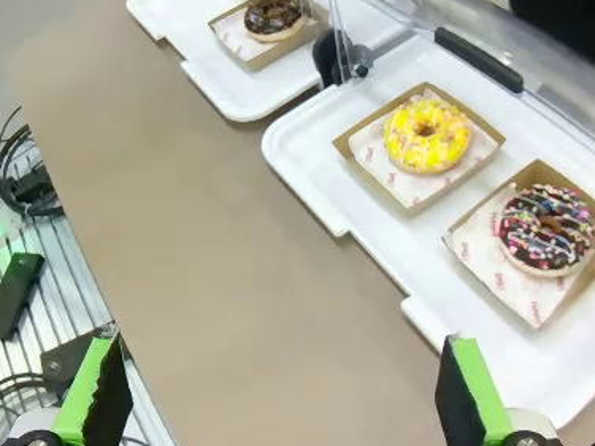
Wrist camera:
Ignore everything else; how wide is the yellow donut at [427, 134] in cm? 9.3
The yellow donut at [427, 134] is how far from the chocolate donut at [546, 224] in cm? 17.2
